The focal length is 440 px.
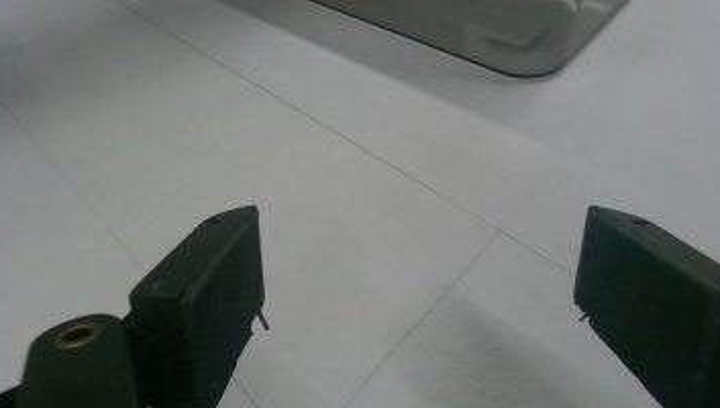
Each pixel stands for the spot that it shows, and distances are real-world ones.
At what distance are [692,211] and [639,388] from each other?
0.067 m

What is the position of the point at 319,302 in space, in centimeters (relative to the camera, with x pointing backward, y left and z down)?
(-14.5, 1.3, 3.2)

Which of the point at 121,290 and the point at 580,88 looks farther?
the point at 580,88

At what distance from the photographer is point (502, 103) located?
0.616 feet

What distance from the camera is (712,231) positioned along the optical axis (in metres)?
0.138

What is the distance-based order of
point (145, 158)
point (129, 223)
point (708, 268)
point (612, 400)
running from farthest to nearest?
1. point (145, 158)
2. point (129, 223)
3. point (612, 400)
4. point (708, 268)

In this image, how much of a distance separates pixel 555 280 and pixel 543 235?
0.017 metres

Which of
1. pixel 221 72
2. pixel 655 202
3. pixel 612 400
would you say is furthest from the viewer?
pixel 221 72

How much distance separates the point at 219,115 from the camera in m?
0.211

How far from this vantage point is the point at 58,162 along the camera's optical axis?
208mm

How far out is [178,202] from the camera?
0.595 ft

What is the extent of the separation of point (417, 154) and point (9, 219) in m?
0.172

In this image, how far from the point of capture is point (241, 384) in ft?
0.435

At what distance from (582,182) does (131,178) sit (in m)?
0.182

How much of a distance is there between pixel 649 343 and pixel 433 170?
10.6 centimetres

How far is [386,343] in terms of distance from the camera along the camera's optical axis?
0.437ft

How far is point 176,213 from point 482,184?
0.119 meters

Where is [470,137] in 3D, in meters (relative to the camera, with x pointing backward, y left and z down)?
(-0.178, -0.045, -0.027)

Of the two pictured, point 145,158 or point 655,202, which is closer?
point 655,202

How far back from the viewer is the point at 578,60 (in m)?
0.197

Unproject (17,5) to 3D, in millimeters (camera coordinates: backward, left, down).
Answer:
(-313, 233, -136)

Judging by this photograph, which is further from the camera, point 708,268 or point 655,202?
point 655,202

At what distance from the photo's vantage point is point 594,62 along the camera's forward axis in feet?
0.640
